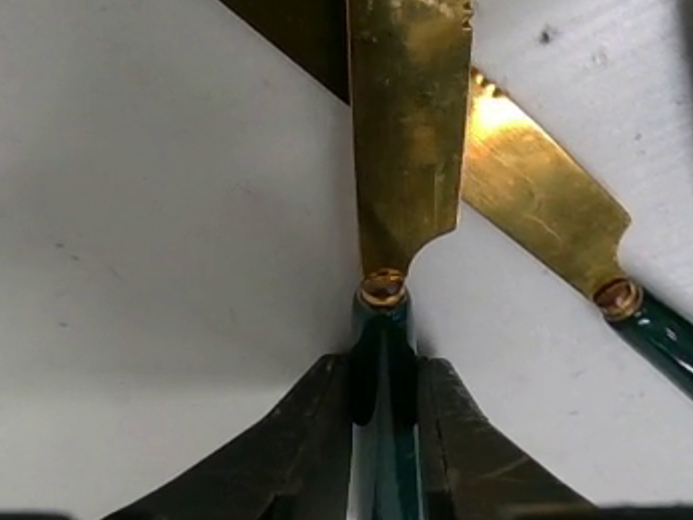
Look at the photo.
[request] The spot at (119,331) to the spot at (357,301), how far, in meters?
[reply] Somewhere around 0.044 meters.
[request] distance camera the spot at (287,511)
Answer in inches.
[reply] Estimated at 3.0 inches.
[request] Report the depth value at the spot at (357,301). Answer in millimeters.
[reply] Roughly 133 millimeters.
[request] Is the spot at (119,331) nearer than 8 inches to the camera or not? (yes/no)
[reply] yes
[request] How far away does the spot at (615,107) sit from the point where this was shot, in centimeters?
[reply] I'd estimate 11.5 centimeters.
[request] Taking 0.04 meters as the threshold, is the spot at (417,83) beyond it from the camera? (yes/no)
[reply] yes
